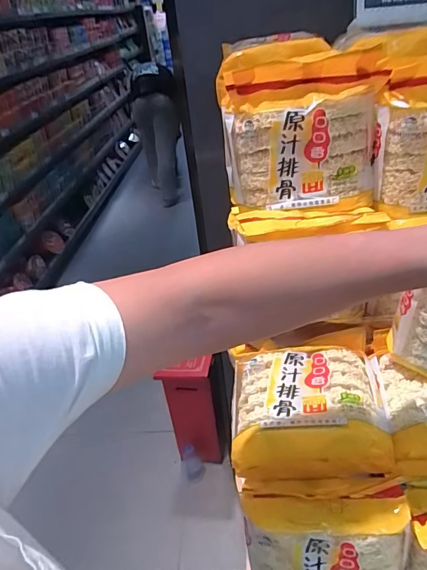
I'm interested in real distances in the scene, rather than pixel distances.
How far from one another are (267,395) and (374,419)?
13.8 centimetres

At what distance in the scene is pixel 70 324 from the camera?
28.1 cm

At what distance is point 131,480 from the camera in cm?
177.0

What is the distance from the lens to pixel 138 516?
1.645 metres

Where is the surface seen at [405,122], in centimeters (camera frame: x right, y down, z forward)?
(24.5, -20.6, 53.4)

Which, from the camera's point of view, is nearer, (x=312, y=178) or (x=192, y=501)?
(x=312, y=178)

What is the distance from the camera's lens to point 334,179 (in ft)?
1.924

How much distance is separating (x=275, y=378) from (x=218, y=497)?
1.234 m

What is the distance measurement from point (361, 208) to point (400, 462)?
346 mm

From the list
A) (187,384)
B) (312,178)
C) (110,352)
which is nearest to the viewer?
(110,352)

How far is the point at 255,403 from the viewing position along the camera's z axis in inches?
21.48

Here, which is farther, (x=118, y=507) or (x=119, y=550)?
(x=118, y=507)

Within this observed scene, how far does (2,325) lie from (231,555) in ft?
4.881

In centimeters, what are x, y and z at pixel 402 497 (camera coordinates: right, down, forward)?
(22.7, 25.6, 47.6)

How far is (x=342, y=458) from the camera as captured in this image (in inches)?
19.19

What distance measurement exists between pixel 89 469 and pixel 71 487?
10.0 cm

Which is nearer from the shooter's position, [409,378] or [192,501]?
[409,378]

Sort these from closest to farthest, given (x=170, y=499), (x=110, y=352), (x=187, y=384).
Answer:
(x=110, y=352), (x=187, y=384), (x=170, y=499)

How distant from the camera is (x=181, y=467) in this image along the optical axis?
1.737m

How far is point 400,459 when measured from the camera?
1.586ft

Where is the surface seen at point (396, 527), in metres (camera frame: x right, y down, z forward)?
(0.209, 0.277, 0.451)

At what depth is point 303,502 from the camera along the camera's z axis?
493 mm

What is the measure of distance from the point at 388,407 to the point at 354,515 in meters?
0.143
